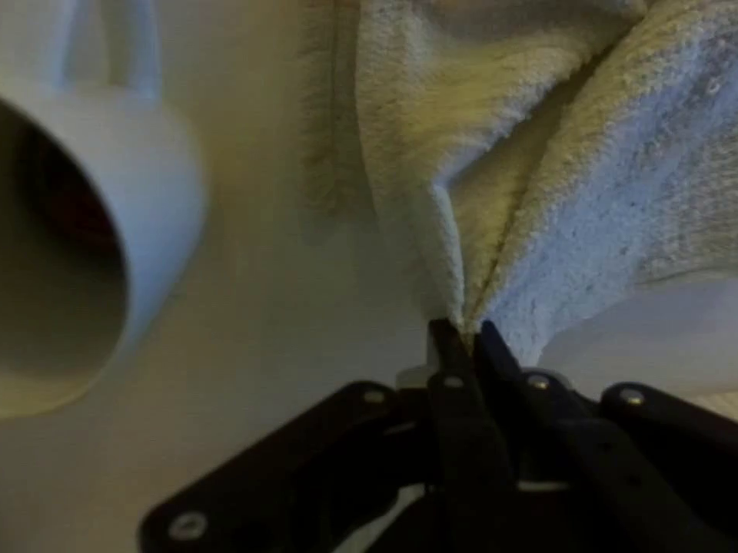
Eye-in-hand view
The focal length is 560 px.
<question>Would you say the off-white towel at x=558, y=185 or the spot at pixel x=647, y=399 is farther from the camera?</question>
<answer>off-white towel at x=558, y=185</answer>
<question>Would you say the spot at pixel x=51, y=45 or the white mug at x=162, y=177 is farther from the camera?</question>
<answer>white mug at x=162, y=177</answer>
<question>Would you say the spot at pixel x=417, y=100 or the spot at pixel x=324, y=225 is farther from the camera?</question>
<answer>spot at pixel x=324, y=225</answer>
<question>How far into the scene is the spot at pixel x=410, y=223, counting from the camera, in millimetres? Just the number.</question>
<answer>167</answer>
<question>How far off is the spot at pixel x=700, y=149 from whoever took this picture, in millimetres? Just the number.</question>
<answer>174</answer>
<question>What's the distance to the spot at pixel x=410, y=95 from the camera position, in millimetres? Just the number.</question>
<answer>160</answer>
